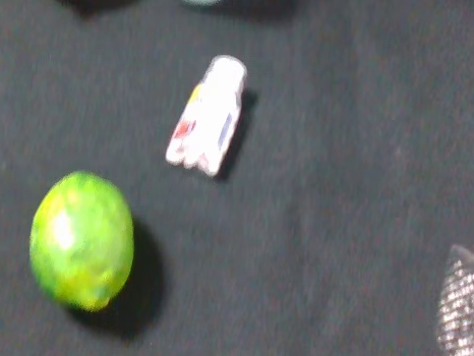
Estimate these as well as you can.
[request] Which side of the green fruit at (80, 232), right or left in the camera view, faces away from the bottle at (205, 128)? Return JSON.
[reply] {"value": "left"}
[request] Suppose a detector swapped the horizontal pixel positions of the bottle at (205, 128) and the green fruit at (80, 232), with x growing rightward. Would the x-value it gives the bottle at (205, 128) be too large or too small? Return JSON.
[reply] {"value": "too small"}
